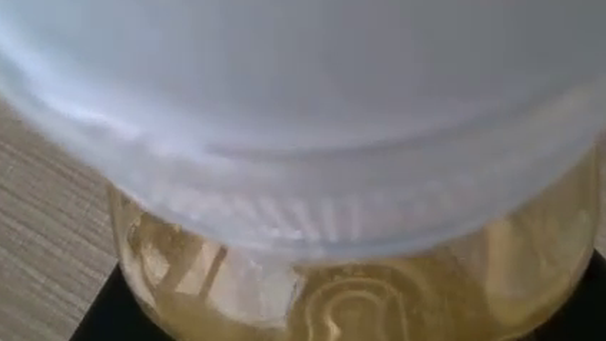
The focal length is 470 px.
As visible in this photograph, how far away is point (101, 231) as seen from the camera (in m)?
0.20

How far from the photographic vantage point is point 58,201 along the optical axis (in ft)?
0.67

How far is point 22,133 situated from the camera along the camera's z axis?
217 millimetres

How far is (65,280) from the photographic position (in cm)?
19.5

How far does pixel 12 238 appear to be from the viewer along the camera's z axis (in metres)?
0.20

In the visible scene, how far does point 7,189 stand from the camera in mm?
210

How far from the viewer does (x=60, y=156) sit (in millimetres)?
212

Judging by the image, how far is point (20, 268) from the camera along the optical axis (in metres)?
0.20
